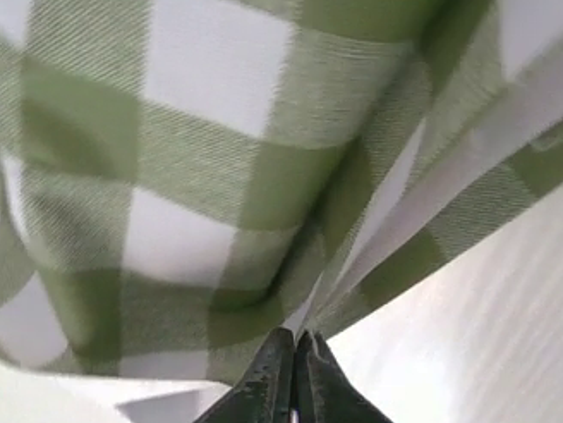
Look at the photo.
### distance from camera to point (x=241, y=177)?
15.0 cm

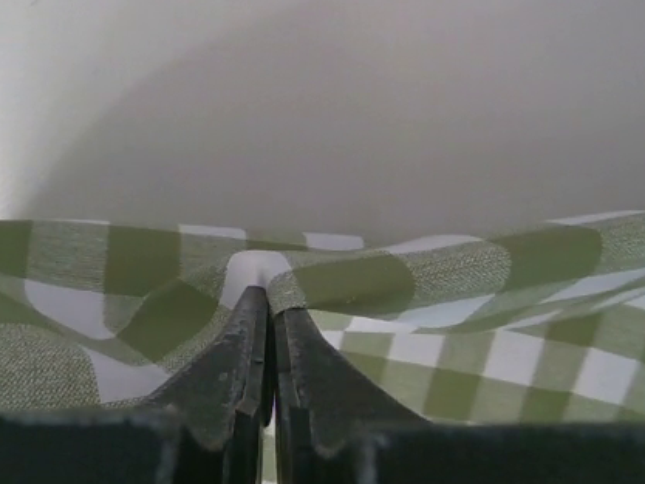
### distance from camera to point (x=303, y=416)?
7.4 cm

